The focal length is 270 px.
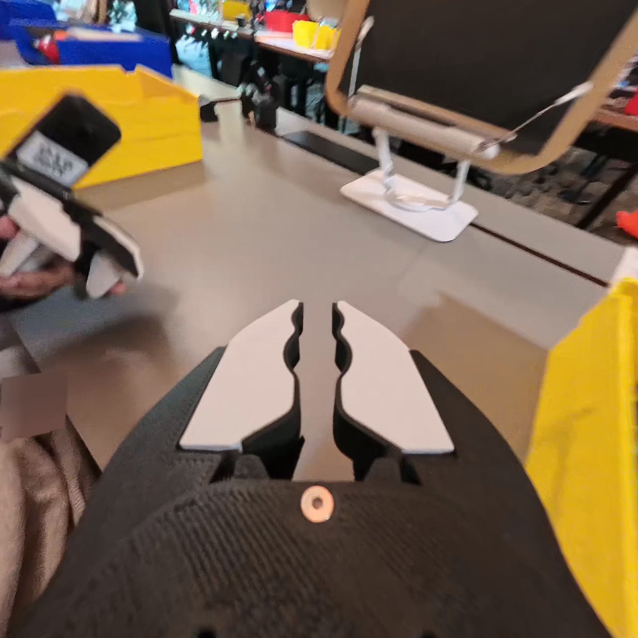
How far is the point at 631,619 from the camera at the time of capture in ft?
0.32

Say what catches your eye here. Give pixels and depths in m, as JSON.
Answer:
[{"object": "white stand", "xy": [410, 207], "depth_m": 0.482}]

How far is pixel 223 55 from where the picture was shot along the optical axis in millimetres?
2449

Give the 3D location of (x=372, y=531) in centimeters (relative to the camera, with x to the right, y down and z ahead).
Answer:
(0.9, 3.7, 4.7)

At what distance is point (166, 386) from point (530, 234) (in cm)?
60.7

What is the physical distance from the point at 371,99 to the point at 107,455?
0.50 metres

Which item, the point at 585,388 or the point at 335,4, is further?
the point at 335,4

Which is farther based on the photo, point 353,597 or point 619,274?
point 619,274

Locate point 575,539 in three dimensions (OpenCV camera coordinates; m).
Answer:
(0.133, 0.114, 0.139)

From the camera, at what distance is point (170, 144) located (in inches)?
18.35

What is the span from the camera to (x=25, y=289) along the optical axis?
9.07 inches

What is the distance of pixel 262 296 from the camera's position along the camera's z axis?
12.42 inches

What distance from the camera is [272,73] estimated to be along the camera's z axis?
6.648ft

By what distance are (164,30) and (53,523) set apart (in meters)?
1.87

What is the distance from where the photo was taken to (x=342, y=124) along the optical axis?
8.624 ft

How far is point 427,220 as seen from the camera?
46.8cm

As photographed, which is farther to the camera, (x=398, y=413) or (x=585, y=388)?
(x=585, y=388)

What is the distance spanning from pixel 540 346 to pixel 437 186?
1.338ft
